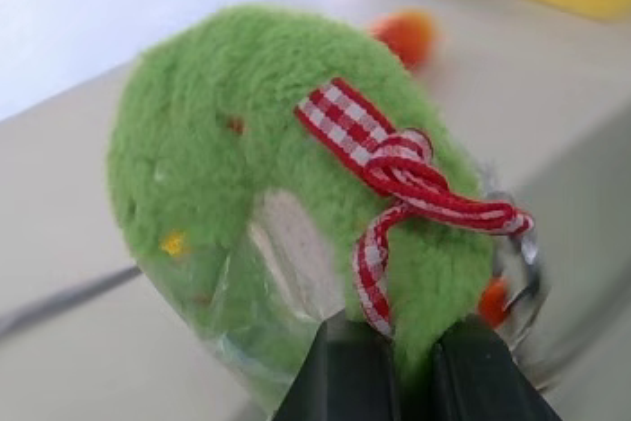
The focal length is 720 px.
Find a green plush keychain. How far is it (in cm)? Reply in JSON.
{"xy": [256, 195], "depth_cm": 9.4}
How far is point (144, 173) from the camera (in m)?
0.097
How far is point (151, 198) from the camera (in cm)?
9.9
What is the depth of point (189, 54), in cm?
8.7
